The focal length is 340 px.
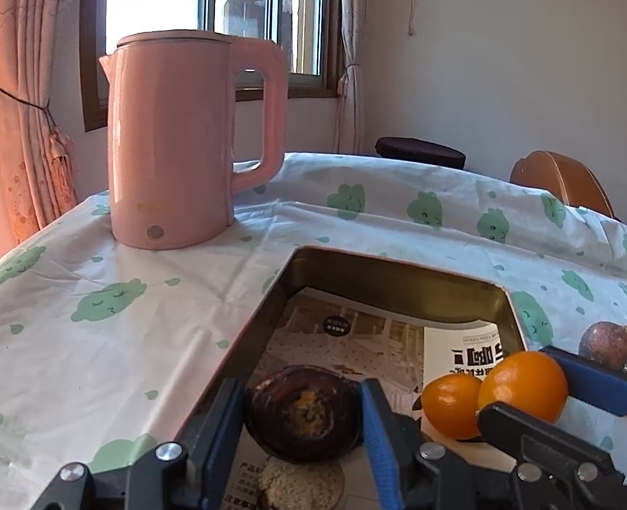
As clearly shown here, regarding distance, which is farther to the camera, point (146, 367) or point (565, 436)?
point (146, 367)

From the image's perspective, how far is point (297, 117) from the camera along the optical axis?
1863 millimetres

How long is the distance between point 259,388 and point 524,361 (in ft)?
0.34

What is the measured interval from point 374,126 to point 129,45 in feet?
8.08

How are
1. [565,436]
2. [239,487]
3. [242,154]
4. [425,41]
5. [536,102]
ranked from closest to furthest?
1. [565,436]
2. [239,487]
3. [242,154]
4. [536,102]
5. [425,41]

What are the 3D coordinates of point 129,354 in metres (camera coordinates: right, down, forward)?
(-0.120, 0.062, 0.187)

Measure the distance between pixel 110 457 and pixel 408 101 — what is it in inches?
104.18

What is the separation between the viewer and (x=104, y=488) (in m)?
0.06

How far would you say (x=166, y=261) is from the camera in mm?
288

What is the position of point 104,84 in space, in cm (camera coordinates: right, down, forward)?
(-62.8, -56.0, 79.4)

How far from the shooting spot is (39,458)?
10.8 centimetres

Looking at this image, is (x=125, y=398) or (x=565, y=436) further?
(x=125, y=398)

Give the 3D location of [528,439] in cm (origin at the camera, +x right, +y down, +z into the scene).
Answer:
(7.2, 5.7, 8.1)

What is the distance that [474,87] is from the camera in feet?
6.66

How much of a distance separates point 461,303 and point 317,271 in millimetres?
106

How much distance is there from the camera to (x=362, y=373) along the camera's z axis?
190mm

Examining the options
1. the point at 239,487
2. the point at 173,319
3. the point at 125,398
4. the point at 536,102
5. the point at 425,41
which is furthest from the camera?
the point at 425,41

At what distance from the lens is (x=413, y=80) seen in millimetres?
2201

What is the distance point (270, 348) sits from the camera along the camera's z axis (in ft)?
0.66

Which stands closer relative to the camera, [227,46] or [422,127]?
[227,46]

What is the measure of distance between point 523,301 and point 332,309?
186 mm

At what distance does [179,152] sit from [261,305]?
0.20 meters

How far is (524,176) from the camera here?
5.395ft
